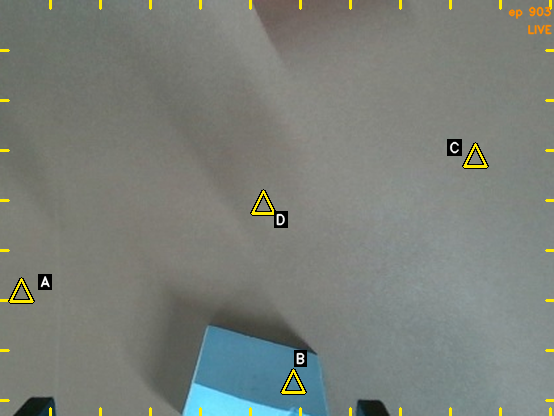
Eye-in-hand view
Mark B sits 23.8 cm from the camera.
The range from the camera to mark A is 25.9 cm.
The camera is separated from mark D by 25.0 cm.
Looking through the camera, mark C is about 24.7 cm away.
